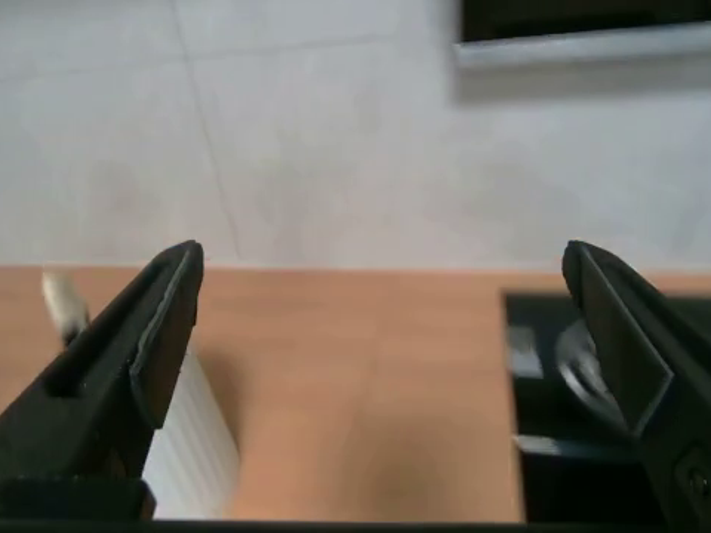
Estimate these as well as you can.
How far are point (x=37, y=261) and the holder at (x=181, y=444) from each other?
85.9 cm.
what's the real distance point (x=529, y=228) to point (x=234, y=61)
56.3 cm.
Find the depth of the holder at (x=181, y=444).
45.8 cm.
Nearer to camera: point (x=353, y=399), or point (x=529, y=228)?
Point (x=353, y=399).
